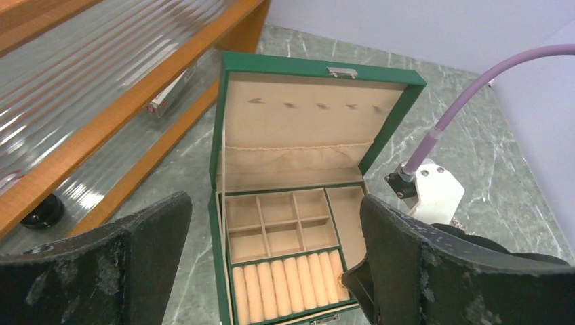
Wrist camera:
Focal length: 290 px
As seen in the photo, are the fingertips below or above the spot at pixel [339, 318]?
above

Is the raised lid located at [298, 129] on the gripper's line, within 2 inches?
no

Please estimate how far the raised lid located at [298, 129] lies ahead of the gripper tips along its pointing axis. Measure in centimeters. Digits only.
17.7

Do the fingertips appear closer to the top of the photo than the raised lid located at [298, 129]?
no

